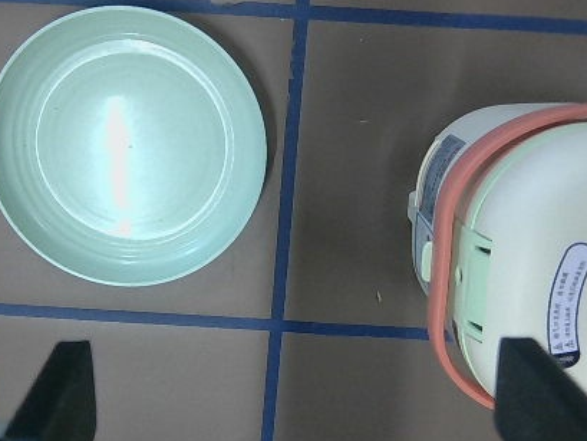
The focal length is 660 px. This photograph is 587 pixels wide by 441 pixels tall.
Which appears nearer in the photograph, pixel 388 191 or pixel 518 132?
pixel 518 132

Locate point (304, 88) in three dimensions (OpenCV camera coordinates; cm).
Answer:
(0.8, -9.7, 48.5)

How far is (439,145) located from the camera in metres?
0.461

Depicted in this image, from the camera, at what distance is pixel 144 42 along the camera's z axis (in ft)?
1.527

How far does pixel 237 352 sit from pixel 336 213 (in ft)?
0.443

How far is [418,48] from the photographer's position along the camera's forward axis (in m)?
0.484

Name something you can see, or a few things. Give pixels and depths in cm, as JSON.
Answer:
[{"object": "cooker", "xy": [556, 266], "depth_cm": 32.3}]

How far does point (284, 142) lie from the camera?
19.40 inches

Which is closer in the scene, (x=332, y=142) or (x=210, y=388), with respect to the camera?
(x=332, y=142)

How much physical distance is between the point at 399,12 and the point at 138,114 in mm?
203

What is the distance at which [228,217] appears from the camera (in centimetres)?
49.5

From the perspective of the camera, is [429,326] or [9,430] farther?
[429,326]

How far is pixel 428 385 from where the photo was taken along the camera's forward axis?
540 mm

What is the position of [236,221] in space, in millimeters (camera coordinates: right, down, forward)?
(-43, 1, 495)

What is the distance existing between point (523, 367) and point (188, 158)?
37.6 centimetres

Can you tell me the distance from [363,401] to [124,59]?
32.3 centimetres

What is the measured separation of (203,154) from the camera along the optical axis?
0.486m

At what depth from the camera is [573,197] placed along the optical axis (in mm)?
317
